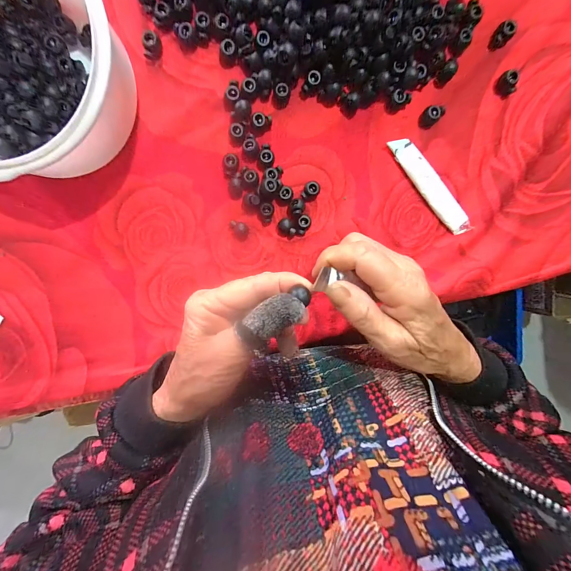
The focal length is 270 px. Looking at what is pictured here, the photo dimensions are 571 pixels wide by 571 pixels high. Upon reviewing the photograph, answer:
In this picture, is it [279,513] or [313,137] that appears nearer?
[279,513]

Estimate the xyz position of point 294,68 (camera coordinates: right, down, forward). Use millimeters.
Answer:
(8, -191, 238)

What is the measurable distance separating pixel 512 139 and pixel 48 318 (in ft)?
1.60

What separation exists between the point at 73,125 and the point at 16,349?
0.23 meters

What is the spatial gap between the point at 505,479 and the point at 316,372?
13.9cm

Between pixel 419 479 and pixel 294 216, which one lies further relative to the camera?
pixel 294 216

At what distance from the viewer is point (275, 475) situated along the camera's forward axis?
164 millimetres

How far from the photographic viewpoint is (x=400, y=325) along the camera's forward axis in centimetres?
17.3

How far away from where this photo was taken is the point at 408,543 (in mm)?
125

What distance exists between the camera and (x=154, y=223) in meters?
0.27

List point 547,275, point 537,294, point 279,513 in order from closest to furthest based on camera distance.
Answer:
point 279,513
point 547,275
point 537,294

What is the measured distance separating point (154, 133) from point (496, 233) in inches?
13.60

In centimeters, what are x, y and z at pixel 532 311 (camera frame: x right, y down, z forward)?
(51.1, 5.4, 56.1)

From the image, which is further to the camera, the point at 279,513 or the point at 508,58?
the point at 508,58

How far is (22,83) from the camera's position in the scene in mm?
218

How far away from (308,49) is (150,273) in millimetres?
249

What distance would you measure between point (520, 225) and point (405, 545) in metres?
0.30

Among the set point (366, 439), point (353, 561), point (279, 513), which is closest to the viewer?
point (353, 561)

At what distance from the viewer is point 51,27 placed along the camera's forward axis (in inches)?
8.88

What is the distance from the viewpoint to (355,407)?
0.20 meters

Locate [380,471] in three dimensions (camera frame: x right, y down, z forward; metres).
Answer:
(0.053, 0.105, 0.153)

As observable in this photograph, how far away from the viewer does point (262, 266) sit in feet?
0.90

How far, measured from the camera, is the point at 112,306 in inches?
10.81
